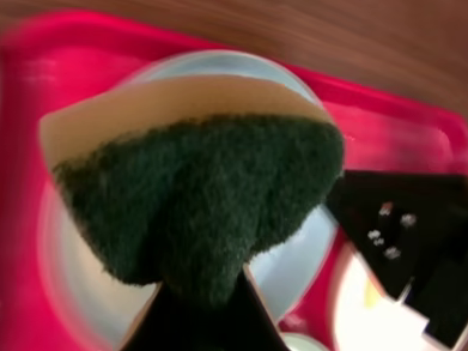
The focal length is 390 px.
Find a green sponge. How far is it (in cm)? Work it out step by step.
Position in the image: (193, 193)
Endpoints: (188, 120), (233, 287)
Span in pixels = sqrt((233 - 188)^2 + (287 - 120)^2) = 173 px
Physical span: about 3.2 cm
Depth = focal length * physical span / span in pixels = 390 * 3.2 / 173 = 7.2 cm
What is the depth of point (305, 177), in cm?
8.1
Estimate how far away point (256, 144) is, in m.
0.07
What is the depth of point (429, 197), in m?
0.19
